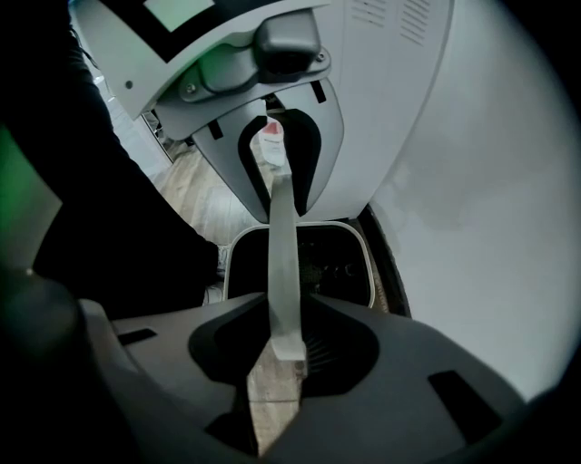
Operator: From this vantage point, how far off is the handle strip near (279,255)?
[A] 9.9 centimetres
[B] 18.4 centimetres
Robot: A
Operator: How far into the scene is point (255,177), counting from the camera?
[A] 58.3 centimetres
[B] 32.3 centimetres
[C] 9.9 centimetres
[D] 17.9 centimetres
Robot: C
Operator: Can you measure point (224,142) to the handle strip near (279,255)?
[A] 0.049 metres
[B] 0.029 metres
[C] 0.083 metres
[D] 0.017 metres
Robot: C
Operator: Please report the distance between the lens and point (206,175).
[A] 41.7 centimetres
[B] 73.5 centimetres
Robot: B
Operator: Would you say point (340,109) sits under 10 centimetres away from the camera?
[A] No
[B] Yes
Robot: A
